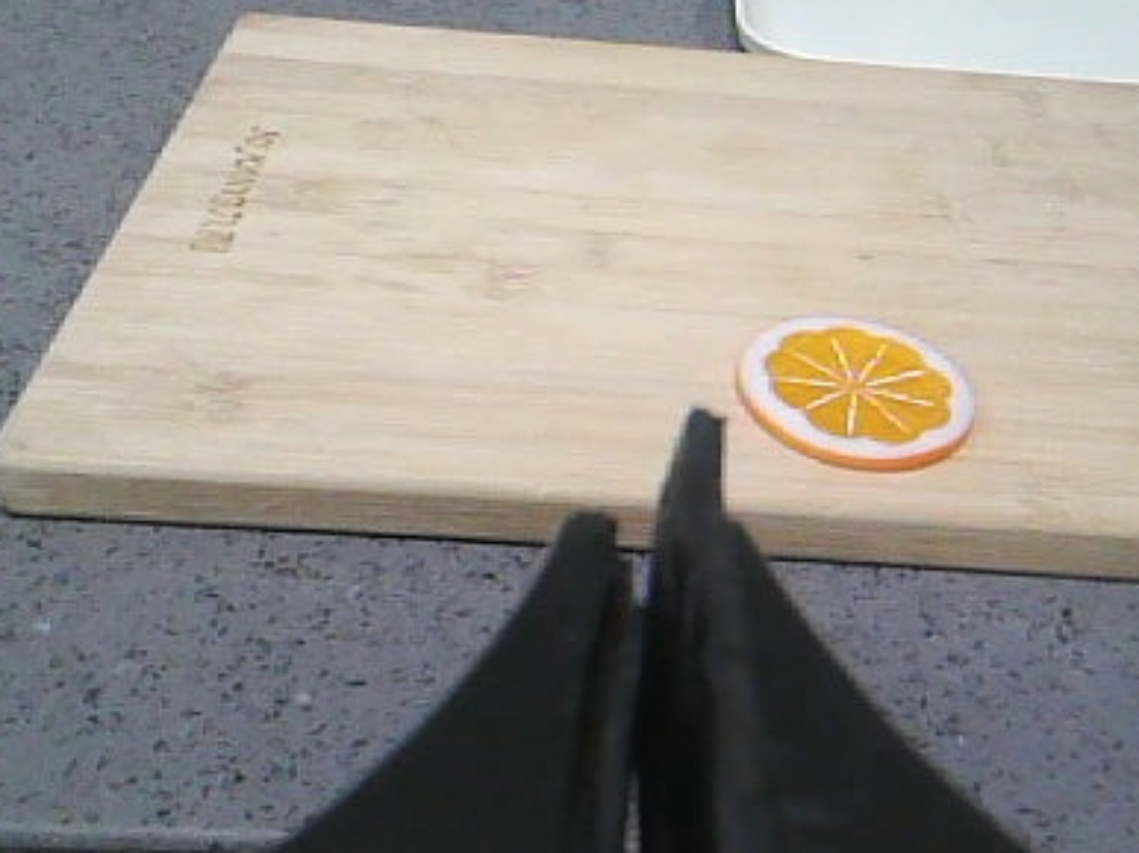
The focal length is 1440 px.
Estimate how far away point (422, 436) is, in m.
0.331
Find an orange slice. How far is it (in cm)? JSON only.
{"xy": [857, 395], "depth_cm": 35.0}
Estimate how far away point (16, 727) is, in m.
0.274
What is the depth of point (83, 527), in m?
0.320
